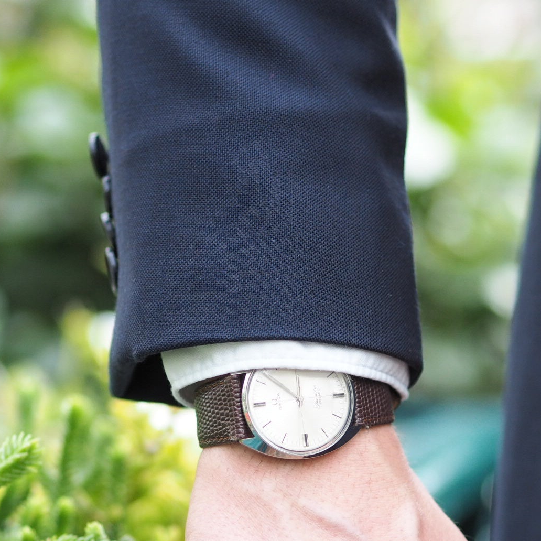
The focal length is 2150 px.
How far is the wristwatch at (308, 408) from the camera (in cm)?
63.3
